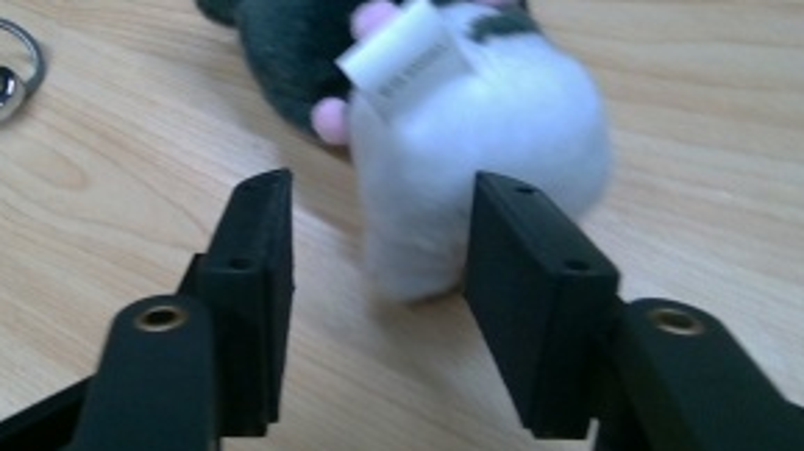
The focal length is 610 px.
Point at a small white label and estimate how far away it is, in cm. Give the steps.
Position in the image: (402, 62)
Opposite edges: (360, 87), (448, 28)
Span in pixels = √((448 − 360)² + (87 − 28)²) = 106 px
Physical span ≈ 1.7 cm
Depth = focal length × physical span / span in pixels = 610 × 1.7 / 106 = 9.8 cm
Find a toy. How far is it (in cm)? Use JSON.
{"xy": [496, 109], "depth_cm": 10.6}
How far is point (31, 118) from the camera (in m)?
0.18
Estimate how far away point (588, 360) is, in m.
0.07
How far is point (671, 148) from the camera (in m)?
0.15
